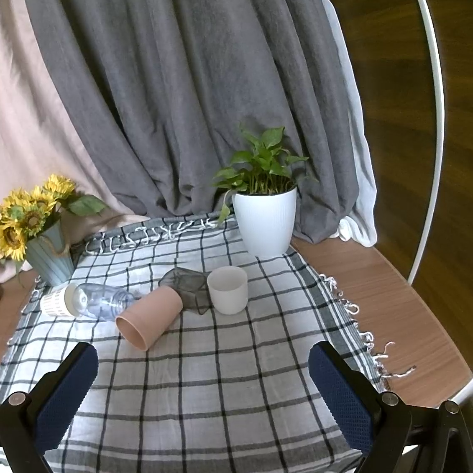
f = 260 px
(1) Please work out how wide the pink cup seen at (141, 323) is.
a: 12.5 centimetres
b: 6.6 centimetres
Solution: b
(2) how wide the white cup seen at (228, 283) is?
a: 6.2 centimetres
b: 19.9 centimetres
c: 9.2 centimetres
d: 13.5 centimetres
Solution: a
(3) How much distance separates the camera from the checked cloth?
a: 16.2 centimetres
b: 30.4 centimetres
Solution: b
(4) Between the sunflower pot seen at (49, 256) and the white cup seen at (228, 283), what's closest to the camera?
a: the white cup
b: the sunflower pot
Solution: a
